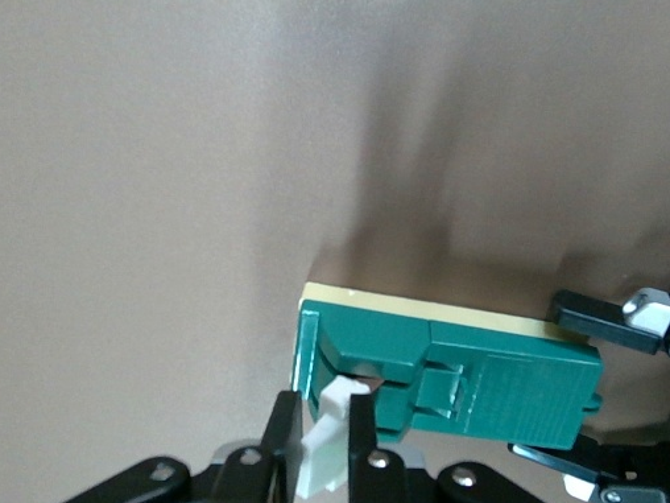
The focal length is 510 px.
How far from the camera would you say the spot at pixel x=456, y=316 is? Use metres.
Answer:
0.213 metres
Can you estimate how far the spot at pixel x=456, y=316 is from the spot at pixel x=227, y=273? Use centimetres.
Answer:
10.0 centimetres
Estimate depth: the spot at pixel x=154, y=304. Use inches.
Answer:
9.3 inches
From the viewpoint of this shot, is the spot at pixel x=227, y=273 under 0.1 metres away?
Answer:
no
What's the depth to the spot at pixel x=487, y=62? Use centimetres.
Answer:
18.3 centimetres
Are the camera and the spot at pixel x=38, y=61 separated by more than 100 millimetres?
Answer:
yes
